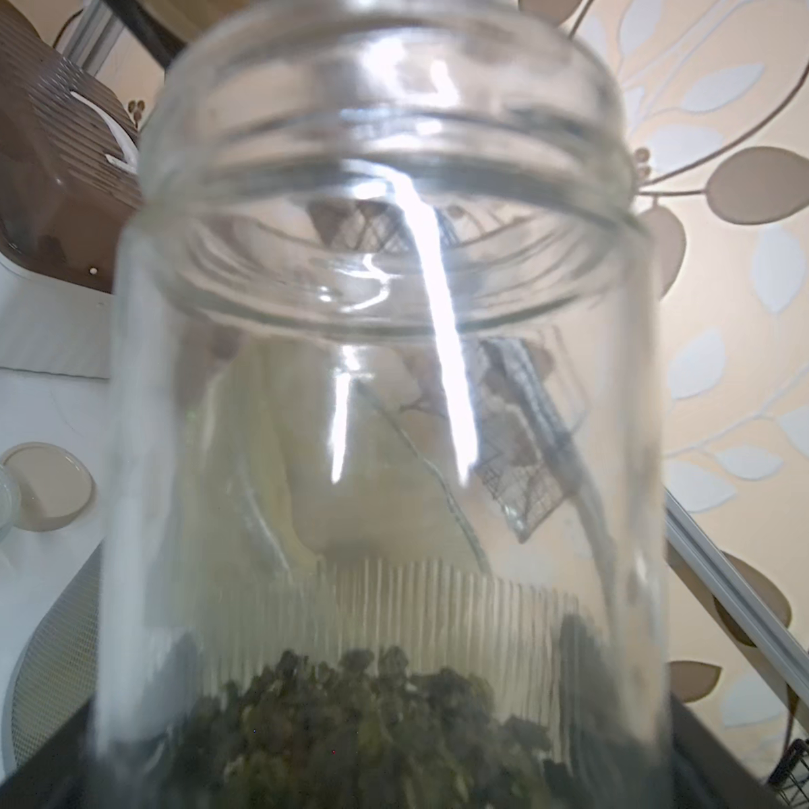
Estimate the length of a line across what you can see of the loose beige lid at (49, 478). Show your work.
Actual size ~ 8.6 cm
Opposite edges: (41, 442), (61, 527)
Apparent size = sqrt((61 - 41)**2 + (527 - 442)**2) = 87 px
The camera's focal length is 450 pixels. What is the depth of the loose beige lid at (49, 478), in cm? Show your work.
Depth = focal length * actual size / apparent size = 450 * 8.6 / 87 = 44.5 cm
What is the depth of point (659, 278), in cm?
46.8
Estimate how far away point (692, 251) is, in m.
0.459
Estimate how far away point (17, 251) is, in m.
0.415
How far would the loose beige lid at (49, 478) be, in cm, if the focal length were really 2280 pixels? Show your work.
Depth = focal length * actual size / apparent size = 2280 * 8.6 / 87 = 225.4 cm
